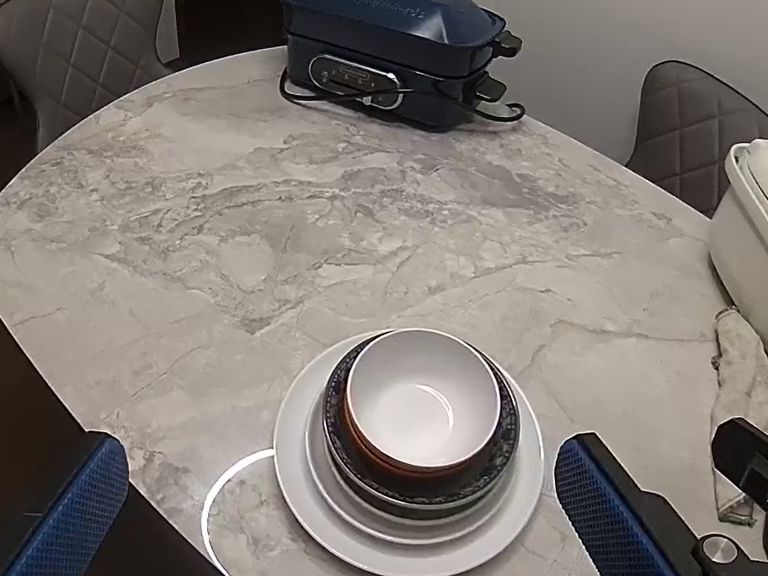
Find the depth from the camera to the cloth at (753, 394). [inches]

19.3

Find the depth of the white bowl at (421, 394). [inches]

17.2

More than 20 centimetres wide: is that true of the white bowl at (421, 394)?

No

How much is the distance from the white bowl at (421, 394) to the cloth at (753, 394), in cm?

44.8

